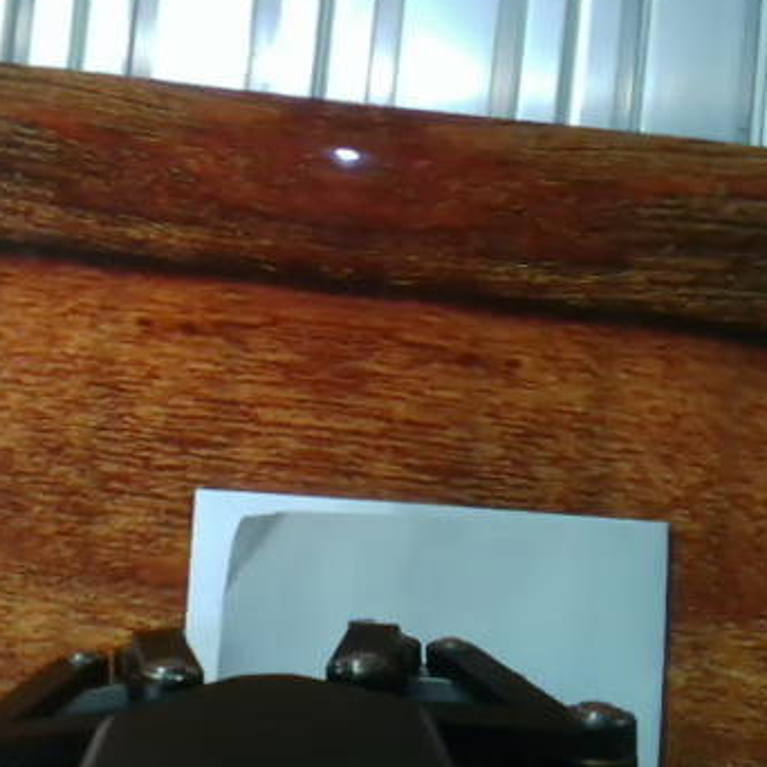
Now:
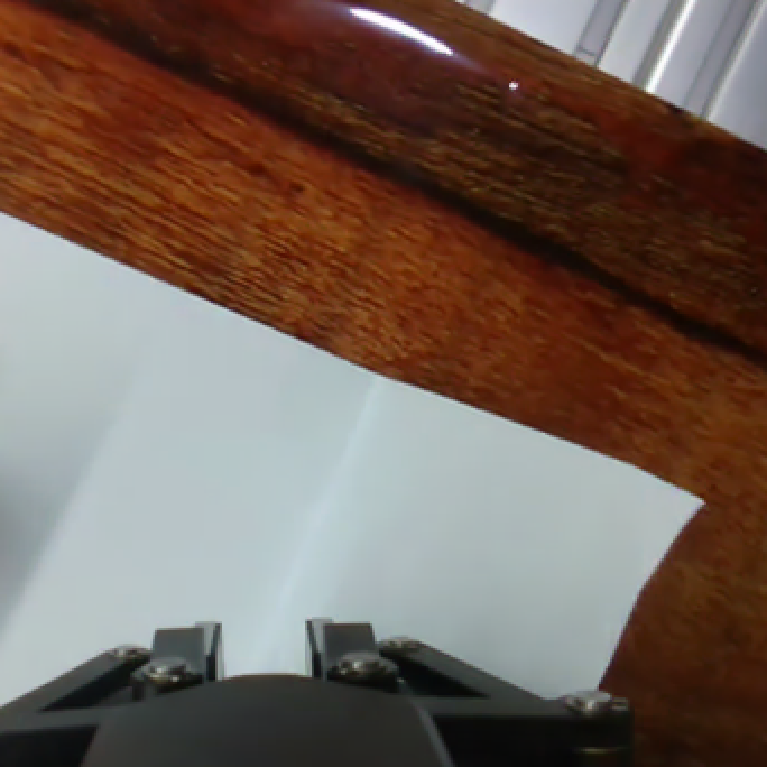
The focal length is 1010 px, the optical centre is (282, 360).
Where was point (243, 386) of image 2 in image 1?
[534, 580]
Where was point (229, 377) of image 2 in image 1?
[517, 576]
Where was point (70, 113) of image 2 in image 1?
[267, 369]
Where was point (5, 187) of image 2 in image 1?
[228, 464]
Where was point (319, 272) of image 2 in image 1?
[566, 439]
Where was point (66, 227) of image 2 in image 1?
[302, 483]
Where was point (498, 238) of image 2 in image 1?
[730, 344]
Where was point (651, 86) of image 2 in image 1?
out of view
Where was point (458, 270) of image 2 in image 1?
[702, 389]
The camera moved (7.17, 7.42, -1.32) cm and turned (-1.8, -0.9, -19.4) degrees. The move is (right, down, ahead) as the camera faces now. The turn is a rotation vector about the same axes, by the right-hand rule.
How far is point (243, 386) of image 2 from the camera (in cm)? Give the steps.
In image 1: (534, 580)
Lens distortion: small
Corrected for the turn = (534, 580) rotated by (1.8, 0.9, 19.4) degrees = (467, 622)
Disparity in y = 622 - 386 = 236 px
Pixels from centre = 622 - 360 = 262 px
Depth = (focal length × move down - pixels from centre × move ahead) / disparity = (1010 × 7.42 - 262 × (-1.32)) / 236 = (7494.2 - (-345.84)) / 236 = 7840.04 / 236 = 33.2 cm
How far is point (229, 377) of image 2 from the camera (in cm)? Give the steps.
In image 1: (517, 576)
Lens distortion: small
Corrected for the turn = (517, 576) rotated by (1.8, 0.9, 19.4) degrees = (452, 612)
Disparity in y = 612 - 377 = 235 px
Pixels from centre = 612 - 360 = 252 px
Depth = (focal length × move down - pixels from centre × move ahead) / disparity = (1010 × 7.42 - 252 × (-1.32)) / 235 = (7494.2 - (-332.64)) / 235 = 7826.84 / 235 = 33.3 cm
